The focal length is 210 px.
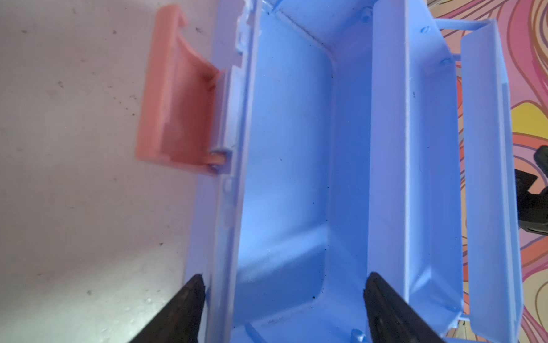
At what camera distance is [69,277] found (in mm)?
106

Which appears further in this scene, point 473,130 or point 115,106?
point 473,130

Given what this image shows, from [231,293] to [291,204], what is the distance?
0.105 meters

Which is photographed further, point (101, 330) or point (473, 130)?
point (473, 130)

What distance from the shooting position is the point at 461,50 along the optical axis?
0.565 feet

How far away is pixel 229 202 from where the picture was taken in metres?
0.085

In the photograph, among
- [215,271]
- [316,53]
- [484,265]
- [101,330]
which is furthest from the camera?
[316,53]

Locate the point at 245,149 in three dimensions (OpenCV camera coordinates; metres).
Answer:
(-0.012, -0.009, 0.087)

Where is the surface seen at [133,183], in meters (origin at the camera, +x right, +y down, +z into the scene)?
(-0.079, 0.007, 0.121)

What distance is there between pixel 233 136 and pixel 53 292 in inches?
4.36

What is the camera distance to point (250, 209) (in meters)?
0.160

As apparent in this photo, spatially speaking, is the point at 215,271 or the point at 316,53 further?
the point at 316,53

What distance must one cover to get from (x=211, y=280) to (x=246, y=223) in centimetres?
7.7

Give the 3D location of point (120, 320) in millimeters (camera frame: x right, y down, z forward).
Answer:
(-83, 76, 116)

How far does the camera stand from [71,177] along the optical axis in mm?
106

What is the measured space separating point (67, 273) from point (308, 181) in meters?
0.162

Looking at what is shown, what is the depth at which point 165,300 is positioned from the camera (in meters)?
0.129

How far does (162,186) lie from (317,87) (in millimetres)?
158

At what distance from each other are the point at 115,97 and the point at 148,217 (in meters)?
0.065

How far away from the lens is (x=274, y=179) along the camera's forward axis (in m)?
0.172

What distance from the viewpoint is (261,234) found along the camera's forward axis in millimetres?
166

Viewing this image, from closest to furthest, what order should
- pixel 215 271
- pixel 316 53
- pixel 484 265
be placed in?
pixel 215 271, pixel 484 265, pixel 316 53

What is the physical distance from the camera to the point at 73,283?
0.107 meters
